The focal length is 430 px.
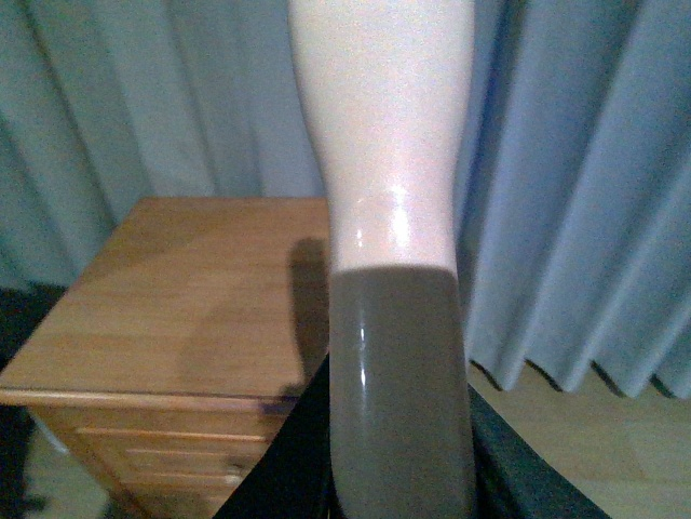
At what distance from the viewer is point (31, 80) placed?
59.3 cm

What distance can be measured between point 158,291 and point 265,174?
0.26m

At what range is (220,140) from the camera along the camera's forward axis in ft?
2.19

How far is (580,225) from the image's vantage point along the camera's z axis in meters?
0.65

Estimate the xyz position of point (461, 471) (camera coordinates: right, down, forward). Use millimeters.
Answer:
(18, 33, 68)

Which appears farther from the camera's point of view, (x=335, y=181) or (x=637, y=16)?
(x=637, y=16)

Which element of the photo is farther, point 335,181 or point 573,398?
point 573,398

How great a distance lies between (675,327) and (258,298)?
0.67 metres

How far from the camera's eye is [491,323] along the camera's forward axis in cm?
80.3

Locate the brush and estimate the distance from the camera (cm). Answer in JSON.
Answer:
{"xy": [390, 196], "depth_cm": 7.8}

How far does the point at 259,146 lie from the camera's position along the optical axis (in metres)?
0.67

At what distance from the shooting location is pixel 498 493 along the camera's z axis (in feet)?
0.21

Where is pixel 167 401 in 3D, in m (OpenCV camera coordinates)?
(-0.182, 0.141, 0.439)

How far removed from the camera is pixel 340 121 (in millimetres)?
84

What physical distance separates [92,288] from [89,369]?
13.8 cm

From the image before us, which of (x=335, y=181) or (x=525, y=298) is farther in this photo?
(x=525, y=298)

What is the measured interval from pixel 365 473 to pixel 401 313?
0.03 meters

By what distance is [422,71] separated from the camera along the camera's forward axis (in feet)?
0.27
